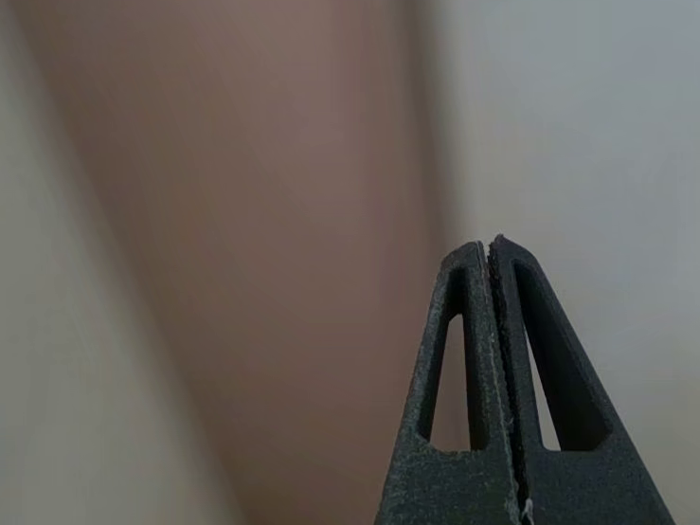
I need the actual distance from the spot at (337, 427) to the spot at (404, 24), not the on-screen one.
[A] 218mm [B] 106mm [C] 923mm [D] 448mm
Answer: [D] 448mm
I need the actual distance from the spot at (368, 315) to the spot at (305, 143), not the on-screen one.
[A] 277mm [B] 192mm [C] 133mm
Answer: [B] 192mm
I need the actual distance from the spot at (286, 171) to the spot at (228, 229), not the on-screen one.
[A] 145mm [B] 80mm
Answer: [B] 80mm
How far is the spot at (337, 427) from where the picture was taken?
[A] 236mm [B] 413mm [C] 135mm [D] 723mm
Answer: [D] 723mm
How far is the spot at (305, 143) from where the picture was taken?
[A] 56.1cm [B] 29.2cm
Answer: [A] 56.1cm
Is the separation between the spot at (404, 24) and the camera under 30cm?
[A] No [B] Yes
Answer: [A] No
